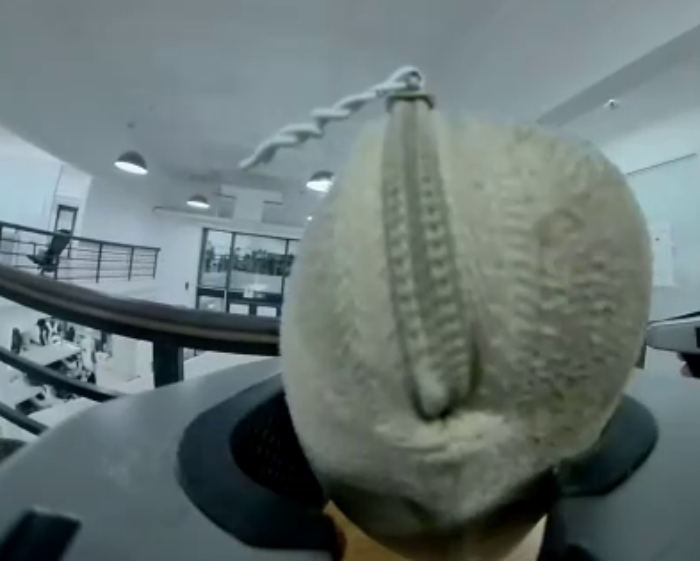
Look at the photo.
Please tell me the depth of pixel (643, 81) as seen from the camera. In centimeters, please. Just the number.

57

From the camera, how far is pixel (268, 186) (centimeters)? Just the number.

555

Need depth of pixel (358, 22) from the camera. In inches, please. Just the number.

74

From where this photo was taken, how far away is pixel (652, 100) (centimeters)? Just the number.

115

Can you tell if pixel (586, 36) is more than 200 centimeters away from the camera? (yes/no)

No.

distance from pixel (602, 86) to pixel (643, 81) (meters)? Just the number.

0.23

